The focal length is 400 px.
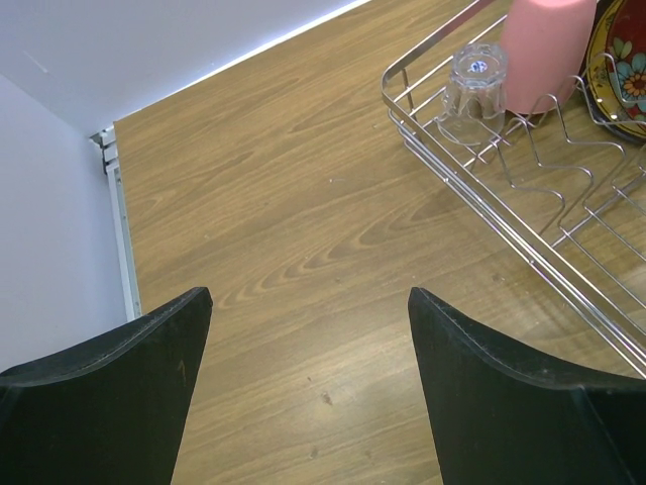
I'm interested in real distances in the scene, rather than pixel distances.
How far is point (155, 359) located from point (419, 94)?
0.432 m

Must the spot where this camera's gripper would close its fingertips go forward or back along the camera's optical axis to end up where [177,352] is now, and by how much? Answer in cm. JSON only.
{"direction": "back", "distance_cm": 3.1}

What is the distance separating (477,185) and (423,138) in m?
0.062

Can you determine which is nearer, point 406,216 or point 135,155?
point 406,216

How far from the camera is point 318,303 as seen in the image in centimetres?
39.8

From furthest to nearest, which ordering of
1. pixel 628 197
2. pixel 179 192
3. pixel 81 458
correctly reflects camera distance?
pixel 179 192 > pixel 628 197 > pixel 81 458

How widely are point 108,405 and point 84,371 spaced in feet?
0.038

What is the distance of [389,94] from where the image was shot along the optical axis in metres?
0.462

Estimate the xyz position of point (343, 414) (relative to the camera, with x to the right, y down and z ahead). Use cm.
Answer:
(1.6, 15.2, 35.8)

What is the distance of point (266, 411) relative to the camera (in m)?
0.374

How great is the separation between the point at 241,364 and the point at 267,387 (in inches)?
1.44

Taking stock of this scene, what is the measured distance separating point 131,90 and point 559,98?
20.27 inches

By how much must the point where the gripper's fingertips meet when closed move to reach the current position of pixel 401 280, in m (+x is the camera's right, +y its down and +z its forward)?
(0.080, 0.013, 0.237)

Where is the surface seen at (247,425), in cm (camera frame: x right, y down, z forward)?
(-7.4, 17.0, 37.4)

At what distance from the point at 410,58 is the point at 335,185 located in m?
0.150

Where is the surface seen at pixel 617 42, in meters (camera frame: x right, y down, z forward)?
(0.257, -0.180, 0.345)

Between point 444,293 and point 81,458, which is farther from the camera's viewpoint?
point 444,293

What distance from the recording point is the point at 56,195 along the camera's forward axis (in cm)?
45.3

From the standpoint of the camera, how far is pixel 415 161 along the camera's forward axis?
426 mm

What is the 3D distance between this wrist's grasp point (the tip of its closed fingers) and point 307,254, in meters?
0.270

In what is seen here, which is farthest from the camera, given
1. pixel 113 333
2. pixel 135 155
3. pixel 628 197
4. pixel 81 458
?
pixel 135 155

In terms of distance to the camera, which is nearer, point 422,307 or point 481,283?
point 422,307

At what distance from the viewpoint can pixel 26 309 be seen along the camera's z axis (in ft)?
1.170

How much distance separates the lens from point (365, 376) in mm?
364

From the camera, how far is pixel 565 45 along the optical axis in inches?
12.61

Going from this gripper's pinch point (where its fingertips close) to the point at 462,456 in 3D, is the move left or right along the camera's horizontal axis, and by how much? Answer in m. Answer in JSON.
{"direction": "right", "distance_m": 0.039}

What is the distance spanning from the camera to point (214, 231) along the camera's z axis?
45.5 cm
